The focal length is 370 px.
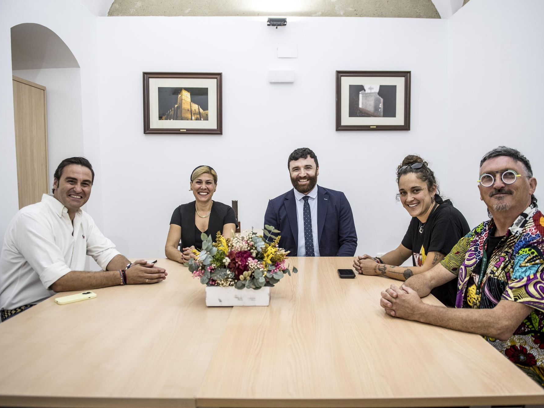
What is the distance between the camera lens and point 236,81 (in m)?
3.93

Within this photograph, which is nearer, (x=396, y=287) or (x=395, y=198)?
(x=396, y=287)

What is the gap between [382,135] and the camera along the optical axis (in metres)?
3.95

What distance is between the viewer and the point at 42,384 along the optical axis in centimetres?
107

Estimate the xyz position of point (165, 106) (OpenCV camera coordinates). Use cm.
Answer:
(-111, -103, 392)

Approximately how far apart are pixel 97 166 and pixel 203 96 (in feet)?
4.36

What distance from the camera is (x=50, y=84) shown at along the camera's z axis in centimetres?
371

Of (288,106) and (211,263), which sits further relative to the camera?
(288,106)

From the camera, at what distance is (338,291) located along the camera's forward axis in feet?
6.37

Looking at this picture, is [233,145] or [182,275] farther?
[233,145]

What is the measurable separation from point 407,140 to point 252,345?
327 cm

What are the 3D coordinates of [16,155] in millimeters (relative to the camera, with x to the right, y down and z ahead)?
(-2231, -421, 3298)

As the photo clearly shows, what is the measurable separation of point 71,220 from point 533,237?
2.49 meters

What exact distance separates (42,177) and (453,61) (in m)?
4.31

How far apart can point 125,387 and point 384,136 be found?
3.54 m

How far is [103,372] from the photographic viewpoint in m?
1.13

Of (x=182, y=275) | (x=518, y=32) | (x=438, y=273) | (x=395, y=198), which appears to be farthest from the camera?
(x=395, y=198)

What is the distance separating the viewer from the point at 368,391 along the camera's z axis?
1.02 meters

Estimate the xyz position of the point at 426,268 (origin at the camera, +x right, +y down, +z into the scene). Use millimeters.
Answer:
(908, 376, 2163)

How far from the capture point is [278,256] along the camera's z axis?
1741 millimetres

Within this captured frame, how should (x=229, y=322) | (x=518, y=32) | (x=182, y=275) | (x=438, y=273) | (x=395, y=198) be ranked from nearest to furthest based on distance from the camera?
(x=229, y=322) < (x=438, y=273) < (x=182, y=275) < (x=518, y=32) < (x=395, y=198)

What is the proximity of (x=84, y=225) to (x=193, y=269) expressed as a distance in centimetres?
113

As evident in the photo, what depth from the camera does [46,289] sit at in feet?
7.01
